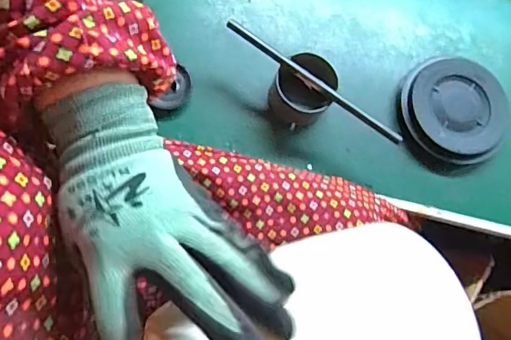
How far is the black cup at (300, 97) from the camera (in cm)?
57.2
